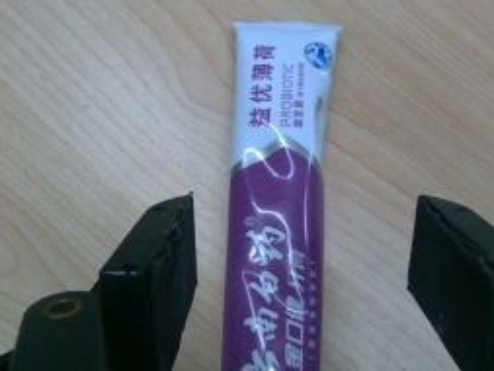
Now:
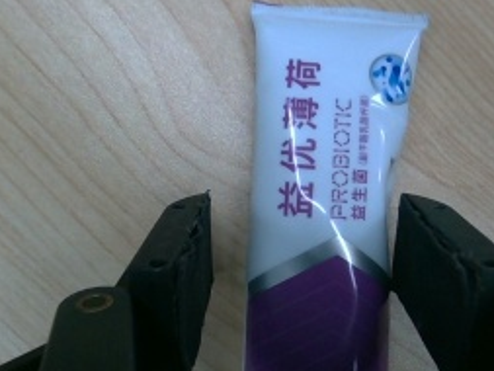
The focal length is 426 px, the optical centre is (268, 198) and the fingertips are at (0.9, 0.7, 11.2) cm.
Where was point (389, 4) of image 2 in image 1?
[319, 21]
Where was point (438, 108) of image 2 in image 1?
[354, 81]
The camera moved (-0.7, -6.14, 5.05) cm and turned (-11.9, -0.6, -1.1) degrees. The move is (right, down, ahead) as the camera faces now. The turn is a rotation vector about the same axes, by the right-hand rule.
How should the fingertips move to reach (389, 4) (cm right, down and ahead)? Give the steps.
Same point in image 1: (319, 21)
Lens distortion: small
With the camera's turn undone = (319, 21) rotated by (11.9, 0.6, 1.1) degrees = (335, -93)
Disparity in y = -93 - 4 = -97 px
Pixels from centre = -93 - 198 = -291 px
Depth = (focal length * move down - pixels from centre * move ahead) / disparity = (426 * (-6.14) - (-291) * 5.05) / (-97) = (-2615.64 - (-1469.55)) / (-97) = -1146.09 / (-97) = 11.8 cm
Right of the camera = (x - centre x) * depth / focal length = (389 - 268) * 11.8 / 426 = 3.4 cm
Down from the camera = (y - centre y) * depth / focal length = (4 - 198) * 11.8 / 426 = -5.4 cm
From the fingertips = (right, down, depth) - fingertips = (3.4, -5.4, 11.8) - (0.9, 0.7, 11.2) = (2.5, -6.1, 0.6) cm
Is that point where the fingertips would close? no
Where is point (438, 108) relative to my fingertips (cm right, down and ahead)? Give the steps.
Same point in image 1: (354, 81)
Lens distortion: small
With the camera's turn undone = (354, 81) rotated by (11.9, 0.6, 1.1) degrees = (369, -20)
Disparity in y = -20 - 108 = -128 px
Pixels from centre = -20 - 198 = -218 px
Depth = (focal length * move down - pixels from centre * move ahead) / disparity = (426 * (-6.14) - (-218) * 5.05) / (-128) = (-2615.64 - (-1100.9)) / (-128) = -1514.74 / (-128) = 11.8 cm
Right of the camera = (x - centre x) * depth / focal length = (438 - 268) * 11.8 / 426 = 4.7 cm
Down from the camera = (y - centre y) * depth / focal length = (108 - 198) * 11.8 / 426 = -2.5 cm
From the fingertips = (right, down, depth) - fingertips = (4.7, -2.5, 11.8) - (0.9, 0.7, 11.2) = (3.8, -3.2, 0.6) cm
Is that point where the fingertips would close? no
